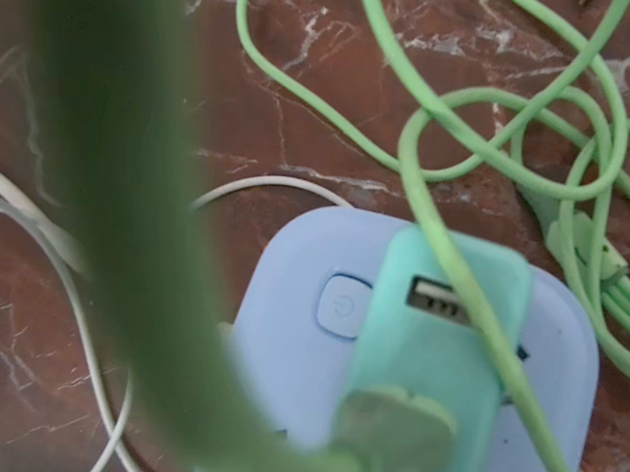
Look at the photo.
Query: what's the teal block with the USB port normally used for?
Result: charging USB devices
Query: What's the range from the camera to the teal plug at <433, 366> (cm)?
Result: ~7.0 cm
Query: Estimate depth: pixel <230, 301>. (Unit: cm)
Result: ~17.9 cm
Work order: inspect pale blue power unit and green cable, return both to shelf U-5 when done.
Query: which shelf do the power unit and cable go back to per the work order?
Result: They go back to shelf U-5.
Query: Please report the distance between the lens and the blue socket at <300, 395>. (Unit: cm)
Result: ~12.7 cm
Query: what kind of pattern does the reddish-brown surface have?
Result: marble-like, with pale veins
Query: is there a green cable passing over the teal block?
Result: yes, it crosses over it
